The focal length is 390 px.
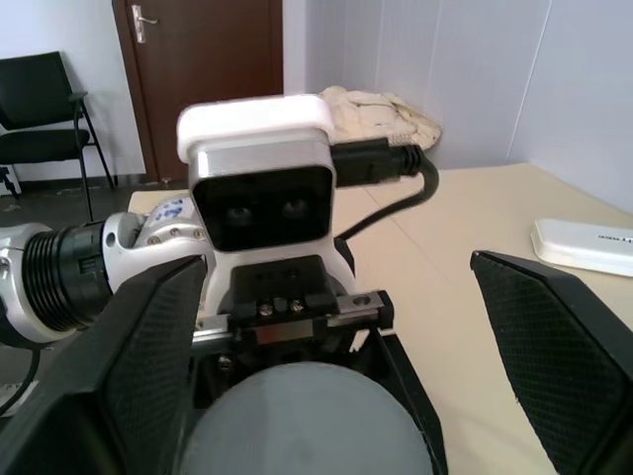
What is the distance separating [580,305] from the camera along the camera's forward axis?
68 mm

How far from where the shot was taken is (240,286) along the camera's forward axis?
0.136 metres

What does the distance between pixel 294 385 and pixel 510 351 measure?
0.158 feet

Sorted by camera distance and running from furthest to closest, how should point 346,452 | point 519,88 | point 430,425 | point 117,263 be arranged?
1. point 519,88
2. point 117,263
3. point 430,425
4. point 346,452

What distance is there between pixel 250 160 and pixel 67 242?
151 millimetres

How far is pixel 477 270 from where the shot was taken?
3.94 inches

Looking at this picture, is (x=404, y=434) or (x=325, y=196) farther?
(x=325, y=196)

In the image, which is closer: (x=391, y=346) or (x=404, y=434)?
(x=404, y=434)

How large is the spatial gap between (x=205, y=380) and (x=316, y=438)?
5.8 cm

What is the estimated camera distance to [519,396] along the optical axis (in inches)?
3.22

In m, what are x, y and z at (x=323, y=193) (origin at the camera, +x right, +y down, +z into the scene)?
(0.005, -0.012, 0.123)

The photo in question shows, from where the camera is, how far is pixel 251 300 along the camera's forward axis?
0.130 meters

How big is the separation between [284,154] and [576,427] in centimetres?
8.8

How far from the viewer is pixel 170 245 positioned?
0.203 meters

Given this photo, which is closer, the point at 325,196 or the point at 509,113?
the point at 325,196

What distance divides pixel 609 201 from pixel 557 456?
2.617 ft

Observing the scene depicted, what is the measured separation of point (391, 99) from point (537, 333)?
1.380 metres

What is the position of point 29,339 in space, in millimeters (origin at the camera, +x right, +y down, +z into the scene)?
(-150, 58, 212)

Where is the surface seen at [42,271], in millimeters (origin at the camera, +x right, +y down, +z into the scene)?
(-137, 20, 204)

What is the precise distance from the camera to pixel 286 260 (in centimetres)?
14.5

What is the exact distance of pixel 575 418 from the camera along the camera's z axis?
65mm

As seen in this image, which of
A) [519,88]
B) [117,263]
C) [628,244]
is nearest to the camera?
[117,263]

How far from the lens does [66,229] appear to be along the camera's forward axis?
0.717 feet
